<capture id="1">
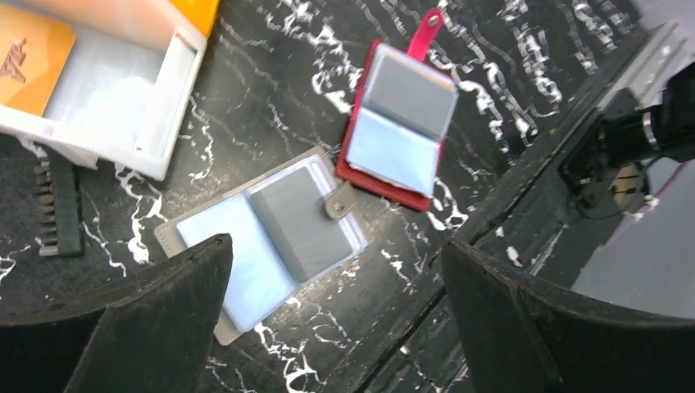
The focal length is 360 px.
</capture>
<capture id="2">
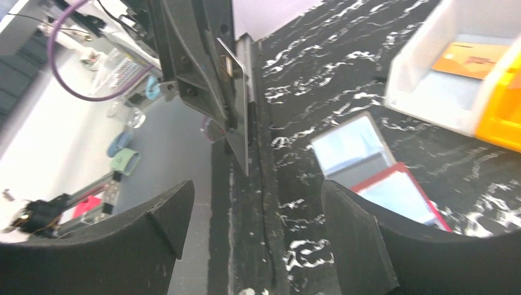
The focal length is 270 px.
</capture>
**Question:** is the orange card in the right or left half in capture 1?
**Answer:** left

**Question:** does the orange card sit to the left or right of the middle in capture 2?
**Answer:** right

